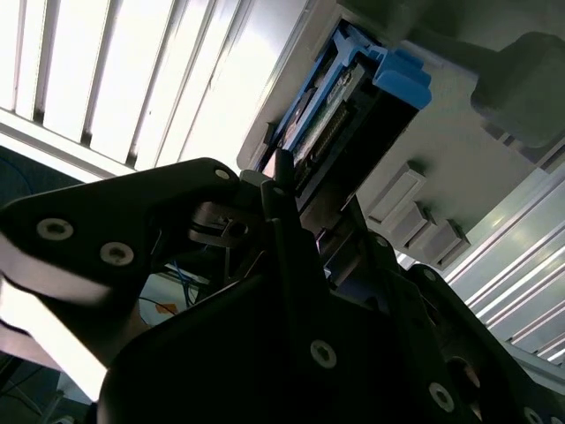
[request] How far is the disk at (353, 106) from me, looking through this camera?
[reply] Somewhere near 11.8cm.
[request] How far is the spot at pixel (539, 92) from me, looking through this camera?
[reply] Somewhere near 10.9cm.
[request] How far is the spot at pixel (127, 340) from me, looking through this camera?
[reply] Somewhere near 6.7cm.
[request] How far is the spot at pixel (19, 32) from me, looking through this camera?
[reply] Somewhere near 24.8cm.
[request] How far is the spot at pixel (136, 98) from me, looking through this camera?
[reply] Somewhere near 26.9cm.
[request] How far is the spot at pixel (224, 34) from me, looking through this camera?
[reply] Somewhere near 24.0cm.
